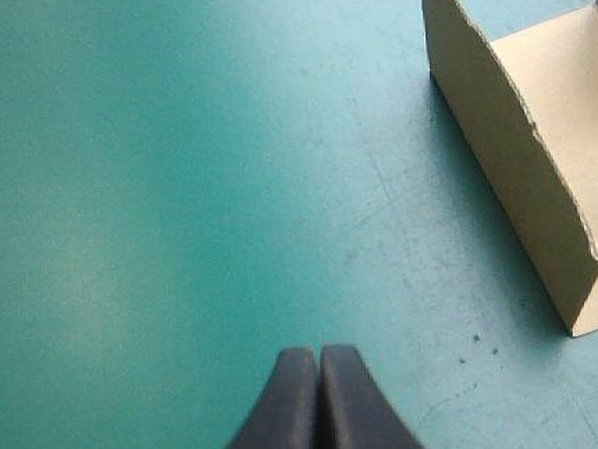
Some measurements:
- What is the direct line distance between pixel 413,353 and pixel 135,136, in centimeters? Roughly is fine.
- It's about 22 cm.
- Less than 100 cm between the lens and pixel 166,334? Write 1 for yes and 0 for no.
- 1
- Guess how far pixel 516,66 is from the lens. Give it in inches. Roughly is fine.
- The camera is 16 in from pixel 516,66.
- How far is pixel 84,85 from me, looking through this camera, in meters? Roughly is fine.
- It's 0.47 m away.
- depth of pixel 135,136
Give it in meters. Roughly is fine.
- Looks like 0.44 m.
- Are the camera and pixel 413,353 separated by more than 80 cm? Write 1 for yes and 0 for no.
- 0
